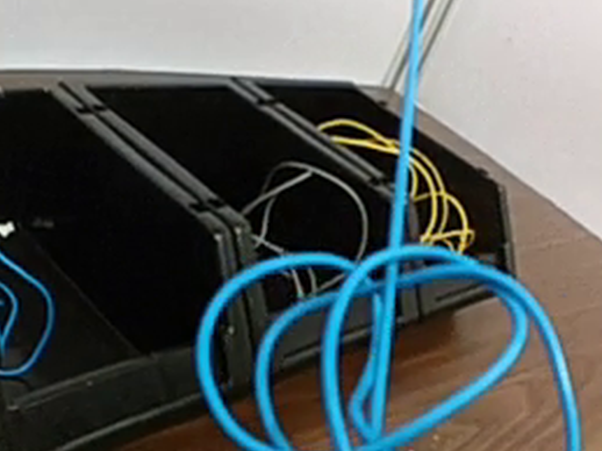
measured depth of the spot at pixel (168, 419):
11 inches
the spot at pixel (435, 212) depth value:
18 inches
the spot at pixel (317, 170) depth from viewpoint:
16 inches
